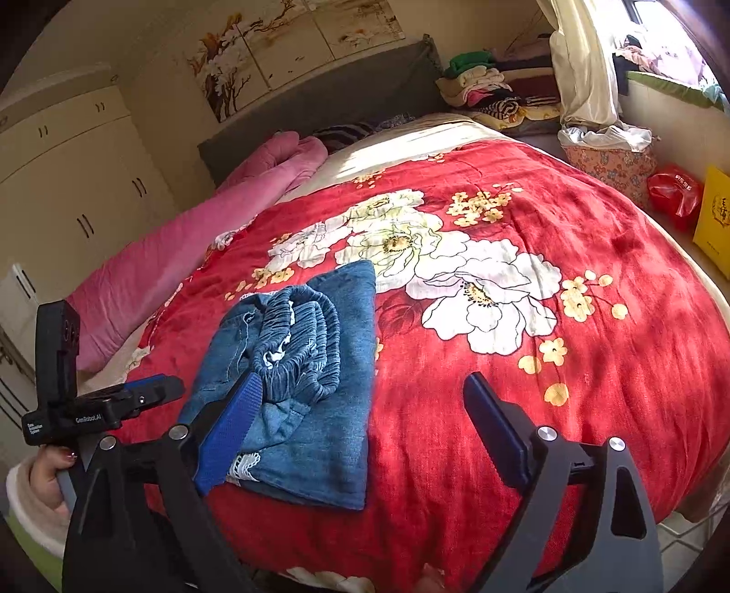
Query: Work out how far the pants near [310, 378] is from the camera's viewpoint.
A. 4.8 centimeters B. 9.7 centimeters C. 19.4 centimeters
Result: C
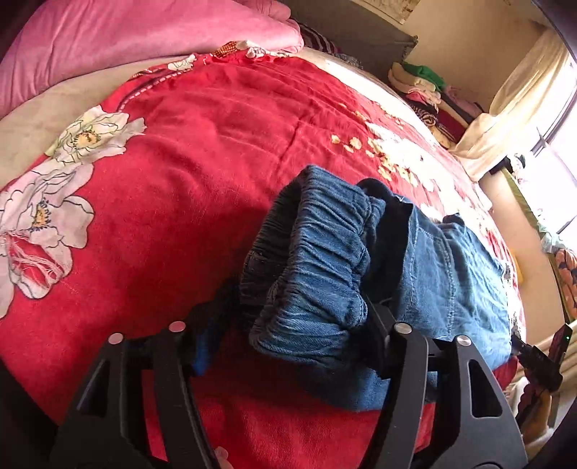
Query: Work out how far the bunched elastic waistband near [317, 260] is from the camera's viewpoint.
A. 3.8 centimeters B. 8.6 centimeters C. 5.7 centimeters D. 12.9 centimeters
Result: B
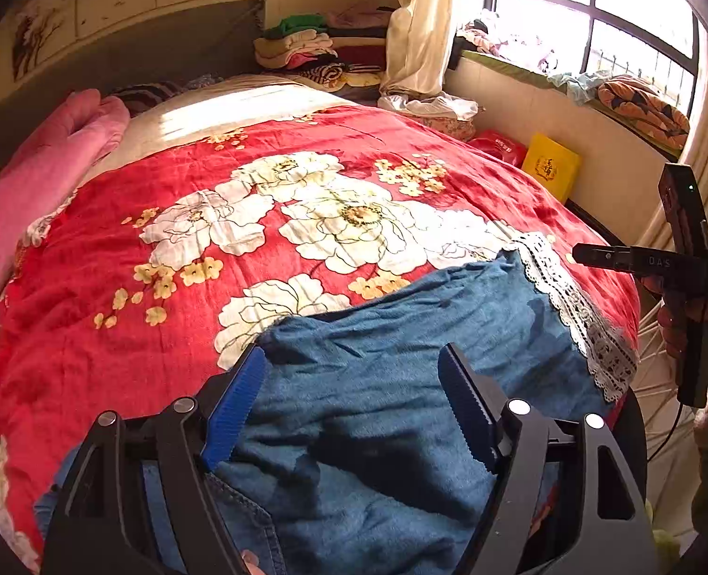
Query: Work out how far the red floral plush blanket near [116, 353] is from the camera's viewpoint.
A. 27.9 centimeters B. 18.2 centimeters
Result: B
